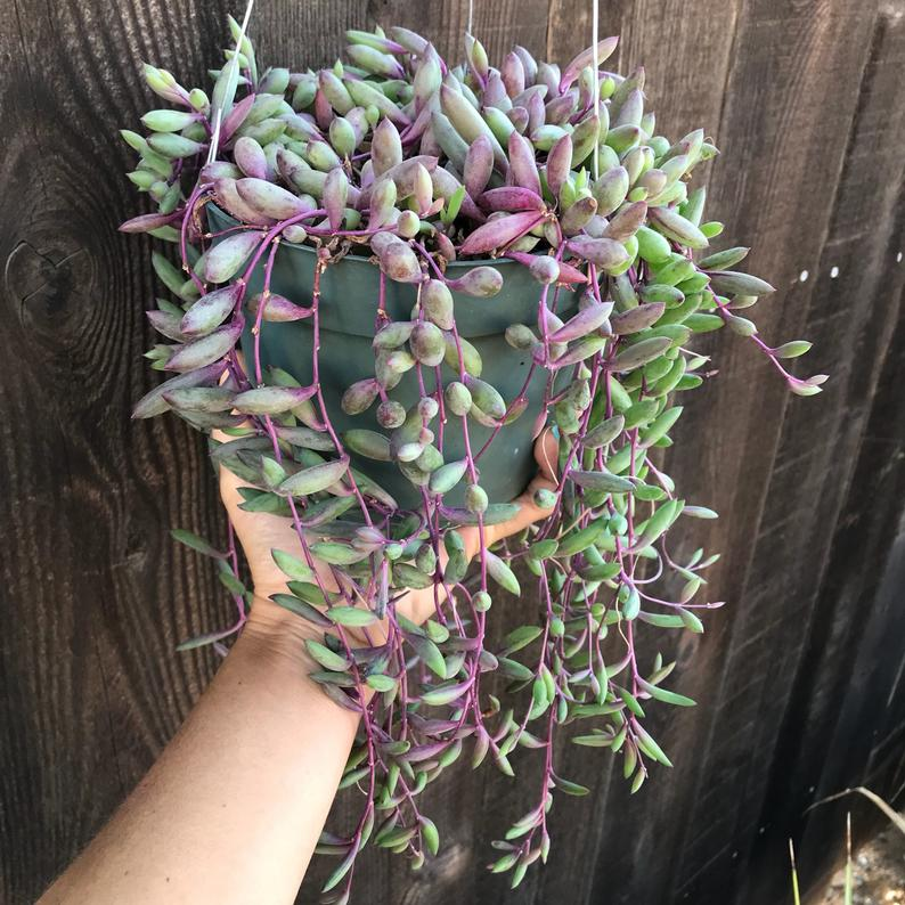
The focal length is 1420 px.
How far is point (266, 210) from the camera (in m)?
0.599
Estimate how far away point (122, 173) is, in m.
0.750
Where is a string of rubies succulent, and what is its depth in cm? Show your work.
Location: (608, 410)
Edges: (382, 34), (546, 855)
Apparent size = sqrt((546 - 382)^2 + (855 - 34)^2) = 837 px
Real size ≈ 39.0 cm
Distance = focal length * real size / apparent size = 1420 * 39.0 / 837 = 66.2 cm
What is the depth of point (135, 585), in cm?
85.4
